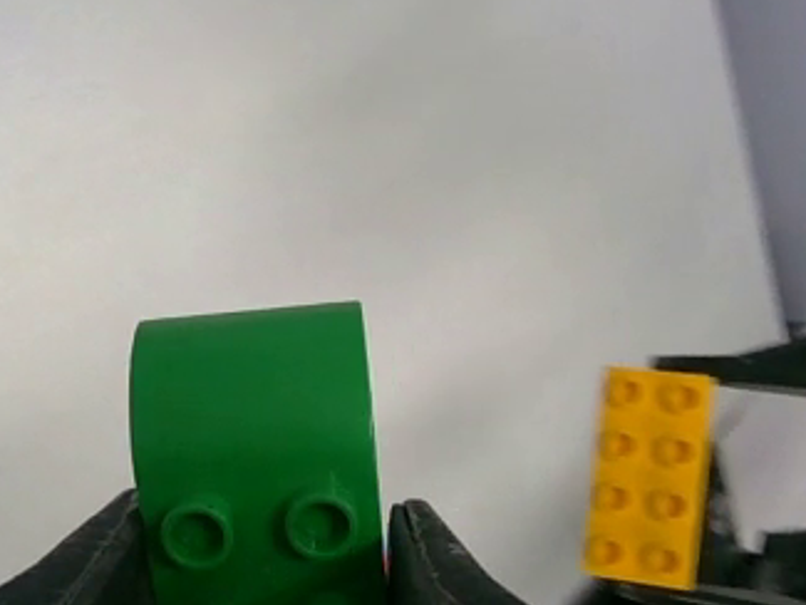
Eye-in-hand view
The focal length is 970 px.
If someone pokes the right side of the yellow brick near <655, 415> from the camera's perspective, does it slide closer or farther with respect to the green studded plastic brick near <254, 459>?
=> closer
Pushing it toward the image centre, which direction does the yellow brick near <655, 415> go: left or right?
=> left
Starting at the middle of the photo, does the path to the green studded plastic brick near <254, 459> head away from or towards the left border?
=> towards
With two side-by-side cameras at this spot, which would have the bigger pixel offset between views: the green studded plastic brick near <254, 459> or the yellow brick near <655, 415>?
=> the green studded plastic brick
